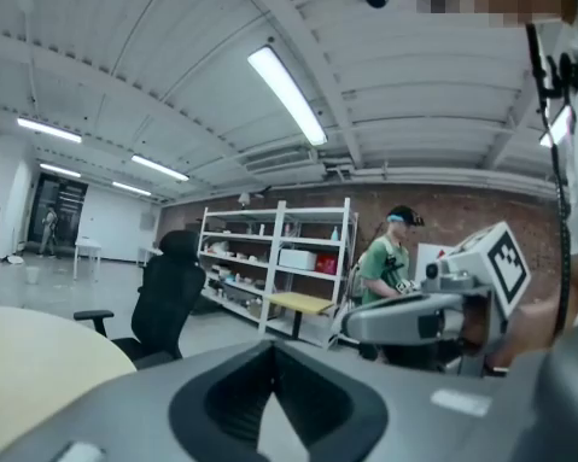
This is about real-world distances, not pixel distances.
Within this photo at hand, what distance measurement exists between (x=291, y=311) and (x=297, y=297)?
3.366 ft

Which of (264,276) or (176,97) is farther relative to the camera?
(264,276)

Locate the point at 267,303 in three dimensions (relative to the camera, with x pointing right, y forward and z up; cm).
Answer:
(-29.2, 238.9, -101.4)

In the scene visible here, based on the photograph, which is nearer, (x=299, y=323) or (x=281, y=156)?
(x=299, y=323)

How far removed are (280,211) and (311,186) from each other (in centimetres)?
88.5

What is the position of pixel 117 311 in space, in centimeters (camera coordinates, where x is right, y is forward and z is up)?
(-235.5, 169.8, -108.3)

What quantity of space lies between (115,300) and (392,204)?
4.543 m

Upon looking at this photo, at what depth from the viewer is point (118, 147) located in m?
2.577

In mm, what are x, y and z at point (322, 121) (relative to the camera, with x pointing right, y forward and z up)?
(438, 2111, 1363)

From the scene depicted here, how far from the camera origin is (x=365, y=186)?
276.6cm

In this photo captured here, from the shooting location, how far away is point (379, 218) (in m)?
2.565

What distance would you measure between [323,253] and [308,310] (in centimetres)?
145.0

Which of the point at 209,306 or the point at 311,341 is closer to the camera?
the point at 311,341

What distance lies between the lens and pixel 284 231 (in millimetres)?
3033

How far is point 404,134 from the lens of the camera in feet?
6.565

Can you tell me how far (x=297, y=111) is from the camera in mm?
1541

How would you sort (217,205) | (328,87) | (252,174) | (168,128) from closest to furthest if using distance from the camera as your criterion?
(328,87) < (168,128) < (252,174) < (217,205)

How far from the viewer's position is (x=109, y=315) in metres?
0.657

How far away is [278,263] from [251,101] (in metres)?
2.143

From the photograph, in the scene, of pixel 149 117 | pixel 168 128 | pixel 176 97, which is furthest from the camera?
pixel 168 128

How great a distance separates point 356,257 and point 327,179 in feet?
4.381

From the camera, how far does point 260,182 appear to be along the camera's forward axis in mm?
3827

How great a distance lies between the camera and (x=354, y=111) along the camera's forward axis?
1.870 meters
